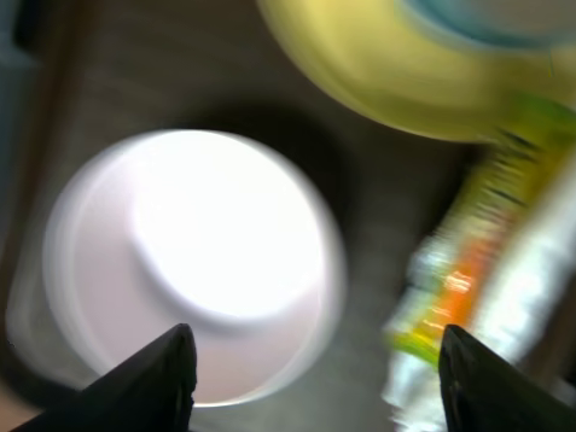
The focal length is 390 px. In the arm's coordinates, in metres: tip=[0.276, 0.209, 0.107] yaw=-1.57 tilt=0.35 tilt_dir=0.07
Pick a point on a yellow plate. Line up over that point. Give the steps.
Yellow plate: at (437, 83)
Going straight down, the gripper lands at: (319, 265)
Error right in the image ≈ 0.057 m
Error up in the image ≈ 0.091 m
Image right, in the arm's axes = (cos(yaw), sin(yaw)) = (cos(-1.57), sin(-1.57)) = (0.001, -1.000)
Image up, in the arm's axes = (-sin(yaw), cos(yaw)) = (1.000, 0.001)
Move = error right * image right + error up * image up = 0.057 * (0.001, -1.000) + 0.091 * (1.000, 0.001) = (0.091, -0.057) m
New position = tip + move = (0.276, 0.209) + (0.091, -0.057) = (0.367, 0.152) m
Length of the move = sqrt(0.091^2 + (-0.057)^2) = 0.107 m
Lined up already (within 0.02 m)? 0.107 >= 0.02, so no
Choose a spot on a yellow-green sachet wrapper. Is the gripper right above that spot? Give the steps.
Yellow-green sachet wrapper: at (486, 229)
Going straight down, the gripper lands at: (319, 265)
Error right in the image ≈ 0.077 m
Error up in the image ≈ 0.021 m
Image right, in the arm's axes = (cos(yaw), sin(yaw)) = (cos(-1.57), sin(-1.57)) = (0.001, -1.000)
Image up, in the arm's axes = (-sin(yaw), cos(yaw)) = (1.000, 0.001)
Move = error right * image right + error up * image up = 0.077 * (0.001, -1.000) + 0.021 * (1.000, 0.001) = (0.021, -0.077) m
New position = tip + move = (0.276, 0.209) + (0.021, -0.077) = (0.297, 0.132) m
Length of the move = sqrt(0.021^2 + (-0.077)^2) = 0.080 m
Lined up (within 0.02 m)? 0.080 >= 0.02, so no
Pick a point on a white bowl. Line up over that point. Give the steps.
White bowl: at (197, 266)
Going straight down, the gripper lands at: (319, 265)
Error right in the image ≈ -0.065 m
Error up in the image ≈ -0.002 m
Image right, in the arm's axes = (cos(yaw), sin(yaw)) = (cos(-1.57), sin(-1.57)) = (0.001, -1.000)
Image up, in the arm's axes = (-sin(yaw), cos(yaw)) = (1.000, 0.001)
Move = error right * image right + error up * image up = -0.065 * (0.001, -1.000) + (-0.002) * (1.000, 0.001) = (-0.002, 0.065) m
New position = tip + move = (0.276, 0.209) + (-0.002, 0.065) = (0.274, 0.274) m
Length of the move = sqrt((-0.002)^2 + 0.065^2) = 0.065 m
Lined up already (within 0.02 m)? 0.065 >= 0.02, so no
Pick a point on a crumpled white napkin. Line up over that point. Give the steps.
Crumpled white napkin: at (569, 241)
Going straight down, the gripper lands at: (319, 265)
Error right in the image ≈ 0.120 m
Error up in the image ≈ 0.015 m
Image right, in the arm's axes = (cos(yaw), sin(yaw)) = (cos(-1.57), sin(-1.57)) = (0.001, -1.000)
Image up, in the arm's axes = (-sin(yaw), cos(yaw)) = (1.000, 0.001)
Move = error right * image right + error up * image up = 0.120 * (0.001, -1.000) + 0.015 * (1.000, 0.001) = (0.015, -0.120) m
New position = tip + move = (0.276, 0.209) + (0.015, -0.120) = (0.291, 0.089) m
Length of the move = sqrt(0.015^2 + (-0.120)^2) = 0.121 m
Lined up already (within 0.02 m)? 0.121 >= 0.02, so no
